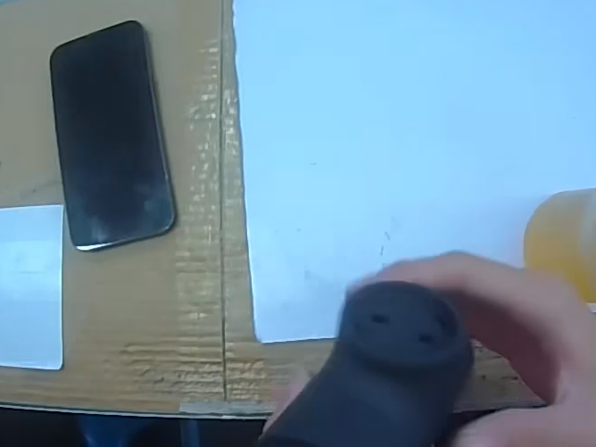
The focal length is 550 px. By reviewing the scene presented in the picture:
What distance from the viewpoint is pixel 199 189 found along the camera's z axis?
0.33 meters

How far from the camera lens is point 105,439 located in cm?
59.0

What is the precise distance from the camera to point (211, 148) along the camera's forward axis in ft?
1.09

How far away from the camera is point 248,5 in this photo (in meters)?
0.34

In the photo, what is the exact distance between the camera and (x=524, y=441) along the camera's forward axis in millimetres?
169

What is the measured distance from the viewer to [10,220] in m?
0.33

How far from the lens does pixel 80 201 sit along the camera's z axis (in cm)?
32.8

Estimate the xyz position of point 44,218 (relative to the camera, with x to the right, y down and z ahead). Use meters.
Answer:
(-0.166, -0.006, 0.333)

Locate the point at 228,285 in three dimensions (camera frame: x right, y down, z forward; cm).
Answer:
(-4.1, 3.7, 32.2)

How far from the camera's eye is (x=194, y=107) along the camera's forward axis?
335 mm

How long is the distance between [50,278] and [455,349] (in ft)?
0.86

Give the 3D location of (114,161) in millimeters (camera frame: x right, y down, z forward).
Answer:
(-114, -40, 326)

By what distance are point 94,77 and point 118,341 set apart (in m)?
0.17

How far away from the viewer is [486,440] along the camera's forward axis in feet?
0.55
